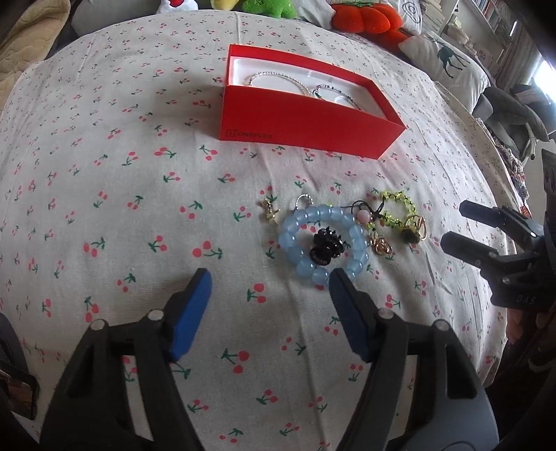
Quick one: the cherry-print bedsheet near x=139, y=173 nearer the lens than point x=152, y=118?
yes
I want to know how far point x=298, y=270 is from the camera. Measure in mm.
136 millimetres
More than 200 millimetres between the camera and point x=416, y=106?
yes
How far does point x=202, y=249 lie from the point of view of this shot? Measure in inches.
5.0 inches
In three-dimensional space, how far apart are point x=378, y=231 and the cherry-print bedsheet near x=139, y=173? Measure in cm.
19.9 centimetres
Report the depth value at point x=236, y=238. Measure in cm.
13.6 centimetres
